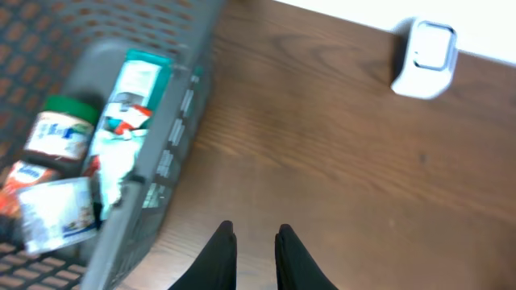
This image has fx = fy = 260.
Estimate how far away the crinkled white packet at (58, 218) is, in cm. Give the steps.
Actual size ~ 8.2 cm
Edges: (52, 181), (63, 246)
Size in the image = sqrt((63 - 52)**2 + (246 - 181)**2) = 66 px
Depth = focal length * actual size / size in the image = 260 * 8.2 / 66 = 32.3 cm
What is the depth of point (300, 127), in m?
0.499
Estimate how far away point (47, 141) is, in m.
0.353
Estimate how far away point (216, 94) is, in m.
0.501
